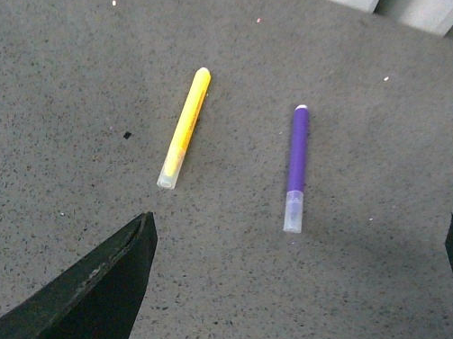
Prompt: How far in front of the end effector tip, along its axis, is the yellow marker at [184, 131] in m? Digits only.
Response: 0.221

Prompt: Figure out whether the yellow marker at [184, 131] lies left or right of the hand.
Response: left

Prompt: distance from camera to the purple pen at [294, 208] in m? Digits only.
Response: 0.319

